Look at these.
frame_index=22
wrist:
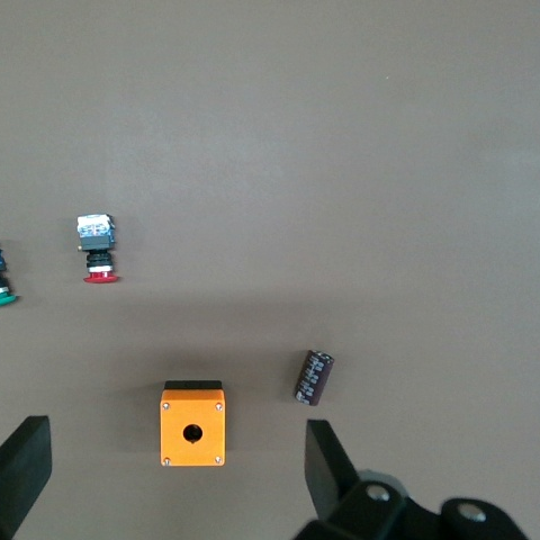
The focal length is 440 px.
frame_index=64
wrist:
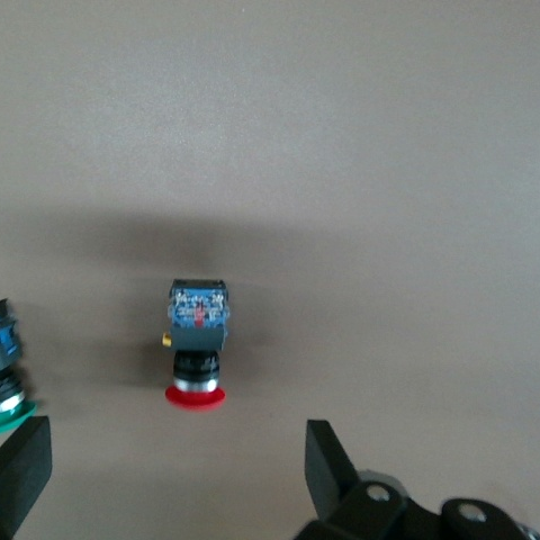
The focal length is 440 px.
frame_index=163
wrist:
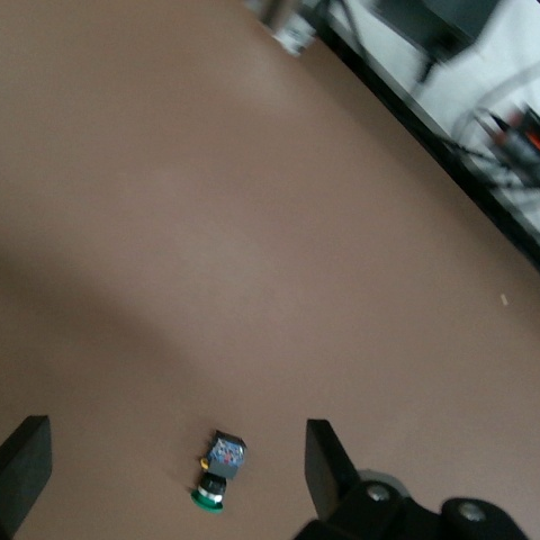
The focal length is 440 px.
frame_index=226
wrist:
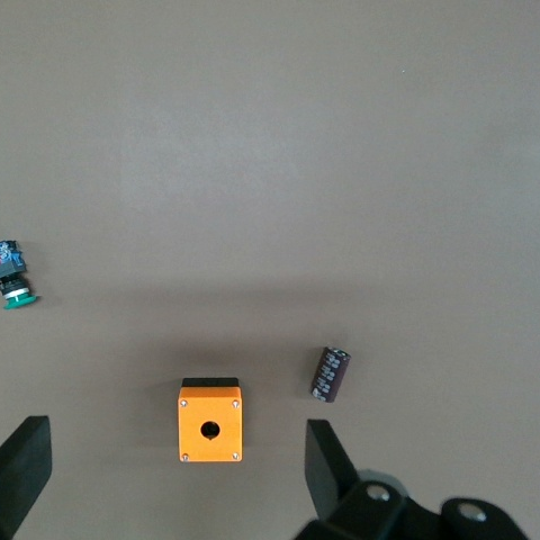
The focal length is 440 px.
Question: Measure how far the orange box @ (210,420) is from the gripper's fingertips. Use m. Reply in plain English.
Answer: Distance from the claw tips to the orange box @ (210,420) is estimated at 0.351 meters.

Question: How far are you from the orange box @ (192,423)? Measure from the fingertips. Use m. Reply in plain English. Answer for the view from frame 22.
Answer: Distance from the fingertips to the orange box @ (192,423): 0.344 meters.

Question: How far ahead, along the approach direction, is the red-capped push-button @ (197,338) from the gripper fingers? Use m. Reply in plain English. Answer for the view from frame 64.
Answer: Looking down the gripper's axis, the fingertips are behind the red-capped push-button @ (197,338) by 0.098 meters.

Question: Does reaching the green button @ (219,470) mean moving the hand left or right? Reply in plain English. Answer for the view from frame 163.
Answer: Relative to my fingers, the green button @ (219,470) is on my right.

